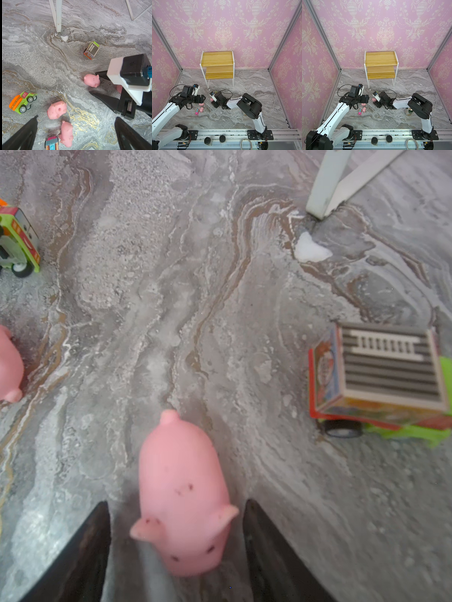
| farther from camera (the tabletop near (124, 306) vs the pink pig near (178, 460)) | tabletop |
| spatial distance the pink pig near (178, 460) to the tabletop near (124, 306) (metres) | 0.09 |
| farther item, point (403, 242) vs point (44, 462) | point (403, 242) |
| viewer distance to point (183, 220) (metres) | 0.16 |
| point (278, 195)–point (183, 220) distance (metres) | 0.06 |
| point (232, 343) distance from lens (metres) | 0.13 |
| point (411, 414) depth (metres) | 0.09 |
